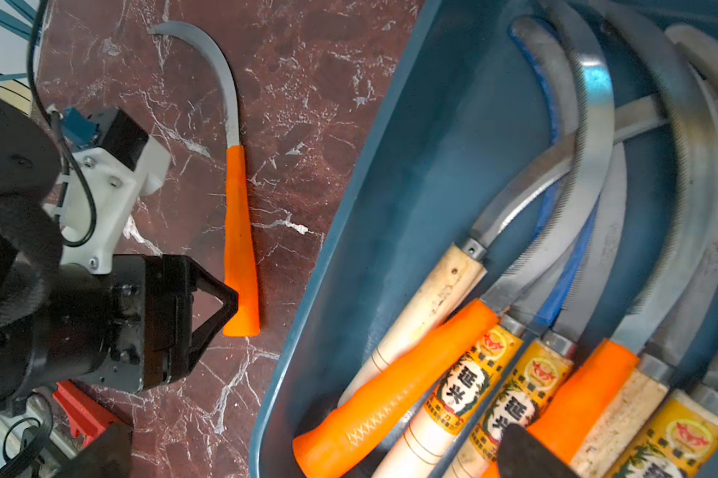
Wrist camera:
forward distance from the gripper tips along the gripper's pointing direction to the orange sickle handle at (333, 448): 8 cm
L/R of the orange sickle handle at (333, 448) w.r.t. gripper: right
